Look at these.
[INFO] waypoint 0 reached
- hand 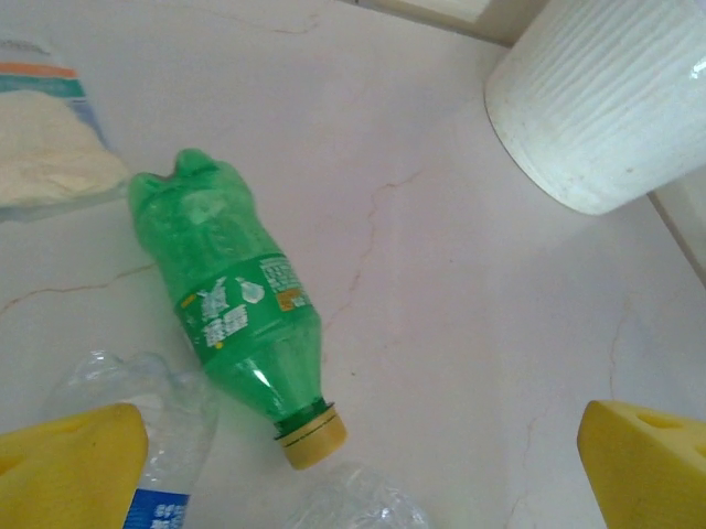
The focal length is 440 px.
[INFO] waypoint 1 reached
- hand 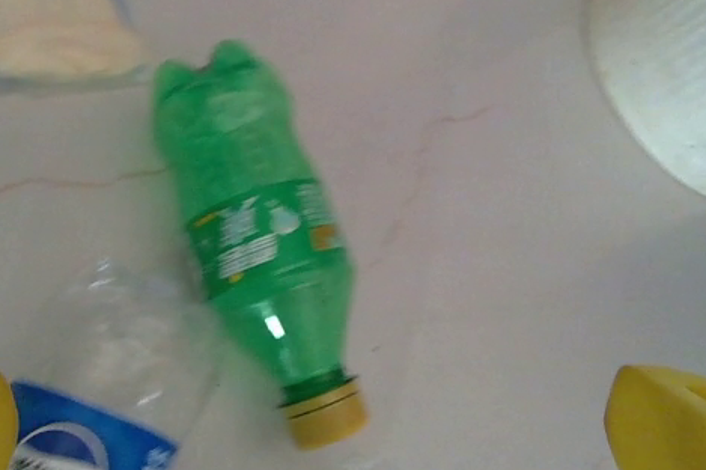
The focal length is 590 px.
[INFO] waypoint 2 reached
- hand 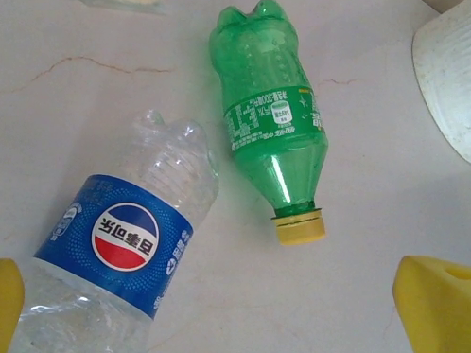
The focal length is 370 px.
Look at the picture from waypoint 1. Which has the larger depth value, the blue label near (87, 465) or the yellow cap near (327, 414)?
the yellow cap

